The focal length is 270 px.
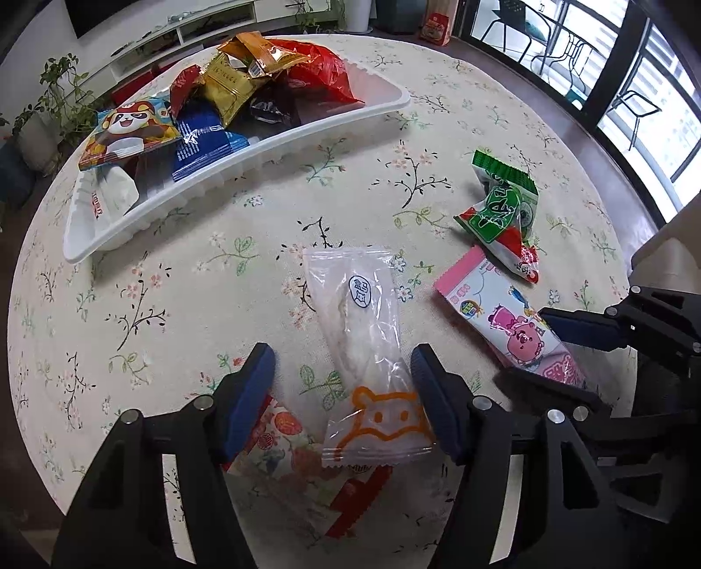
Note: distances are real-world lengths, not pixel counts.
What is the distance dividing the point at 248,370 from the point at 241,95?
19.6 cm

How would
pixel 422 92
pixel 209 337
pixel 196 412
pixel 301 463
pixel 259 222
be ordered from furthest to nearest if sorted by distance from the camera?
pixel 422 92, pixel 259 222, pixel 209 337, pixel 301 463, pixel 196 412

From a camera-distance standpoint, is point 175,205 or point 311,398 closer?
point 311,398

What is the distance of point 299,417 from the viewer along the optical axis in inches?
4.79

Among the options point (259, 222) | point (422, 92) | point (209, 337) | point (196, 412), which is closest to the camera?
point (196, 412)

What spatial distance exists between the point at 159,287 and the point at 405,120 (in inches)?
9.67

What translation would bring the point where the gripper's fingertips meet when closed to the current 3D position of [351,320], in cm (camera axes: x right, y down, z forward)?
(0.5, -1.5, 0.3)

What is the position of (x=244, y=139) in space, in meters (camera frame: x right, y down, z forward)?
(-0.077, -0.112, 0.183)

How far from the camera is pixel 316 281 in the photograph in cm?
14.5

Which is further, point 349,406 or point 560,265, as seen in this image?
point 560,265

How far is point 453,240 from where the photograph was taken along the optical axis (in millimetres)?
164

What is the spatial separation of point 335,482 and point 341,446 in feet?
0.093

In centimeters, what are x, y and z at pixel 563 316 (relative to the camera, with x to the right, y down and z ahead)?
(12.7, 2.0, 11.5)

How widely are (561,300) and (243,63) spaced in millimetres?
328

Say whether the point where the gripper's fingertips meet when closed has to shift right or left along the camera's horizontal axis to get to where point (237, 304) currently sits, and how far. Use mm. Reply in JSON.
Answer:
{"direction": "left", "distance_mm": 58}

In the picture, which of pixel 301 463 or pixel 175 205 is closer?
pixel 301 463

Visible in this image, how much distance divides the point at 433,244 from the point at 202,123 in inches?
7.80

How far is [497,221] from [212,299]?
17.6cm

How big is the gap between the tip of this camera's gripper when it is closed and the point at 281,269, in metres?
0.058

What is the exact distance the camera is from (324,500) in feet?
0.338

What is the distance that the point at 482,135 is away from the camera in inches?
8.56

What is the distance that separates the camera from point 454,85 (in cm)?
26.0

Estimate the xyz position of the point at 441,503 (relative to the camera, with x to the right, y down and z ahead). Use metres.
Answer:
(0.053, 0.119, 0.101)

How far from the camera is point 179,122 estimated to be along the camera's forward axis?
166 mm

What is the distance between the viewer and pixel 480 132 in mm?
220

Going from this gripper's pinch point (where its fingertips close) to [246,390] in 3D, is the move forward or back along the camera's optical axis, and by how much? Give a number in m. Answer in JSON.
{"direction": "back", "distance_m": 0.043}

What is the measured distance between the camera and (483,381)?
5.15 inches
